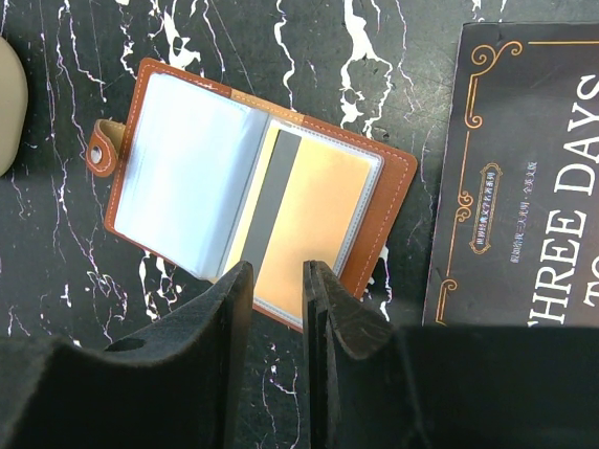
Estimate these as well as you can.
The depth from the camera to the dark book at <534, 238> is 0.171 m.
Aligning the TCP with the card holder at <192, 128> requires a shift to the left.
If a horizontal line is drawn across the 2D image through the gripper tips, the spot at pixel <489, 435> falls below it.
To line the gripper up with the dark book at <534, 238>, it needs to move 0.107 m to the right.
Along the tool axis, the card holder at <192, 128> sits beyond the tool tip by 0.089 m.
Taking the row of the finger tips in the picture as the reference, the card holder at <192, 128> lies above it.
